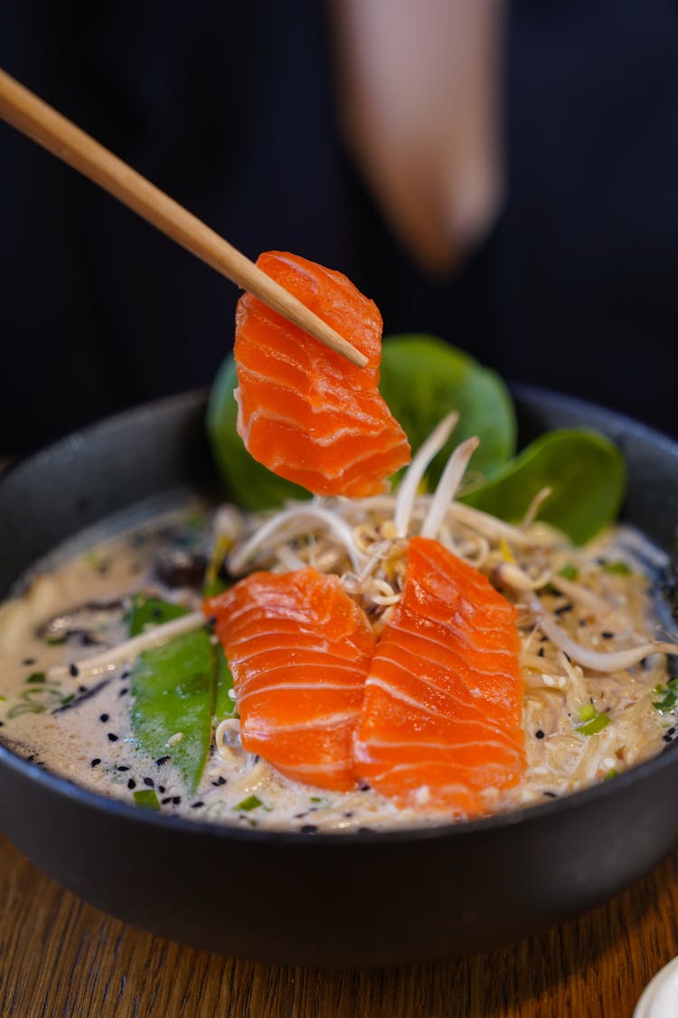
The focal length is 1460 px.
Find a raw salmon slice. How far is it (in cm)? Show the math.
Position in the image: (442, 690)
Endpoints: (436, 808), (450, 554)
Size in the image = sqrt((450 - 436)**2 + (808 - 554)**2) = 254 px
Real size ~ 5.9 cm
Depth = focal length * real size / size in the image = 1460 * 5.9 / 254 = 33.9 cm
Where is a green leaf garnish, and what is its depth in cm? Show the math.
Position in the image: (567, 480)
Endpoints: (462, 499), (624, 475)
Size in the image = sqrt((624 - 462)**2 + (499 - 475)**2) = 164 px
Real size ~ 4.8 cm
Depth = focal length * real size / size in the image = 1460 * 4.8 / 164 = 42.7 cm
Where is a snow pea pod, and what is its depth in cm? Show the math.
Position in the image: (174, 693)
Endpoints: (162, 602), (190, 791)
Size in the image = sqrt((190 - 162)**2 + (791 - 602)**2) = 191 px
Real size ~ 4.7 cm
Depth = focal length * real size / size in the image = 1460 * 4.7 / 191 = 35.9 cm
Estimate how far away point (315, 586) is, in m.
0.361
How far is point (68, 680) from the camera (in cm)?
37.5
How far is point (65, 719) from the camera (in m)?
0.361
